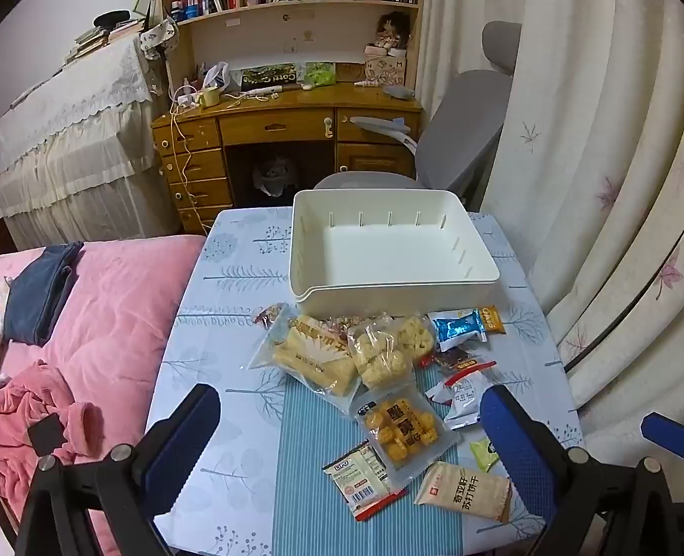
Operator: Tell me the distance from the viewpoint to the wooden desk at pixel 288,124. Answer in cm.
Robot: 113.3 centimetres.
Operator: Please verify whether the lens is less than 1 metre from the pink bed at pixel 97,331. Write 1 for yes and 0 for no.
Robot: 1
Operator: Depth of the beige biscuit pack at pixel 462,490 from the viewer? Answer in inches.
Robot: 11.3 inches.
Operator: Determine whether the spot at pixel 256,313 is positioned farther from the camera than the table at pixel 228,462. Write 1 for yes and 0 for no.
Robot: 1
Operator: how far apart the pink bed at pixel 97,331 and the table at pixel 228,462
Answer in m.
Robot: 0.569 metres.
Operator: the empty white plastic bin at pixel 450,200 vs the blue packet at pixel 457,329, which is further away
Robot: The empty white plastic bin.
